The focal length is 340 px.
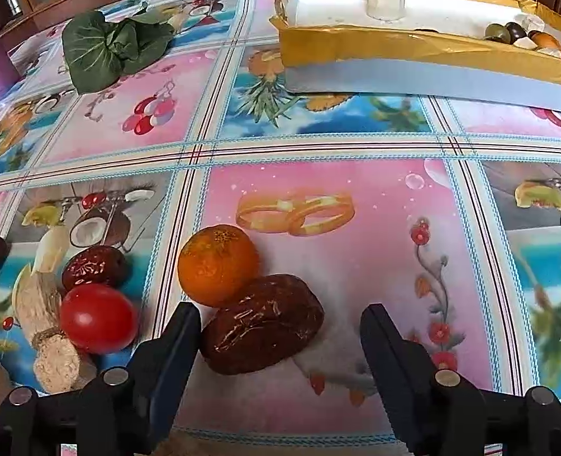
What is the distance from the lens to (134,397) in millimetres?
69

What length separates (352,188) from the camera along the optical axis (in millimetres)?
162

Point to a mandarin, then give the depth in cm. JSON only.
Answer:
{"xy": [218, 264], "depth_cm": 12.0}

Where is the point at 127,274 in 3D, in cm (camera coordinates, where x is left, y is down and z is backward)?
(7.1, 2.2, -14.6)

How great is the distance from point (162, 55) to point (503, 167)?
0.289 m

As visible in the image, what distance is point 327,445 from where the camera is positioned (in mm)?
102

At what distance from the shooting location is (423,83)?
0.185 m

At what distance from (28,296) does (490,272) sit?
203mm

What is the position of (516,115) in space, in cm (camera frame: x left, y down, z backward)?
(-15.8, -7.4, -18.1)

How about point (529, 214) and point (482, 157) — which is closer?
point (529, 214)

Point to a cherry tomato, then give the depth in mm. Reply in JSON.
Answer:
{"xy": [98, 317], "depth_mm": 113}

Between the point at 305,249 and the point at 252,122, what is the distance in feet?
0.305

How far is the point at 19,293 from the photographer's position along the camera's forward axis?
0.399ft

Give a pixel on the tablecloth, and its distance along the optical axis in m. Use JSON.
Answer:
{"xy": [340, 124], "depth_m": 0.189}

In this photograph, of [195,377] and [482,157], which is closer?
[195,377]

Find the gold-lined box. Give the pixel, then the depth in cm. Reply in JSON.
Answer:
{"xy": [396, 49], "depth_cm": 16.5}

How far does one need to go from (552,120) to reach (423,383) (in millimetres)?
220

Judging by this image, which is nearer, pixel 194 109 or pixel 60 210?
pixel 60 210

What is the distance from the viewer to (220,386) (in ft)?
0.386

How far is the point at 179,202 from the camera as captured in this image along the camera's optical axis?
169mm

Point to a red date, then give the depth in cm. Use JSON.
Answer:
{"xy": [265, 330], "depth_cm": 10.8}

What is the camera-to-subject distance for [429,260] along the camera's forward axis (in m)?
0.136
